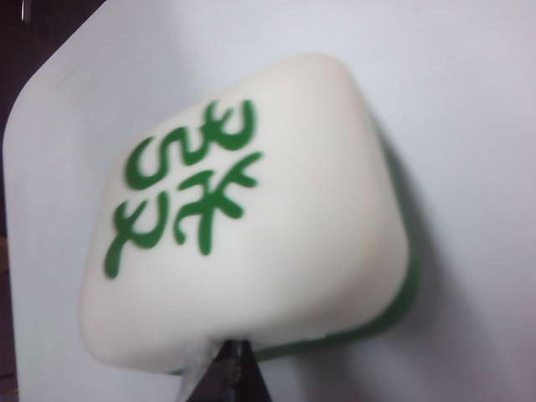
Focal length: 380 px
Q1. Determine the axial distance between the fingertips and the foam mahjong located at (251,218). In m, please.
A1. In the gripper's forward direction, the gap from the tips to the foam mahjong located at (251,218) measures 0.022 metres.

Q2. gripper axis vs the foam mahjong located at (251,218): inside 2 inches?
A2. yes

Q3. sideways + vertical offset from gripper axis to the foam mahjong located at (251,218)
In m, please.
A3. Aligning the claw with the foam mahjong located at (251,218) in the end effector's frame takes 0.003 metres to the right and 0.024 metres up.

